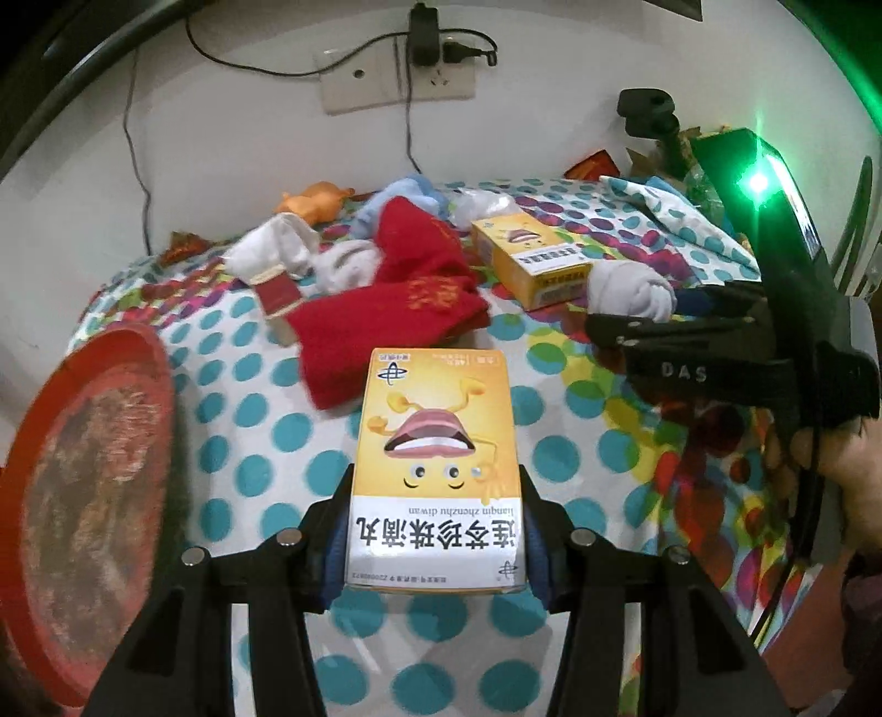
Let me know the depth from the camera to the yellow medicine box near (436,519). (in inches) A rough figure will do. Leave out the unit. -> 4
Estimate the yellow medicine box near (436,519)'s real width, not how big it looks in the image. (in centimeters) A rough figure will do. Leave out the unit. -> 5
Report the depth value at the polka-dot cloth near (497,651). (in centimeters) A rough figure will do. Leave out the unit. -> 10
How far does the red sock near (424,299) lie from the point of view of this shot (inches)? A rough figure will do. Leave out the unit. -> 6
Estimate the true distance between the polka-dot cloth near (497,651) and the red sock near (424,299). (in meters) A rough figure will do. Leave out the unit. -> 0.16
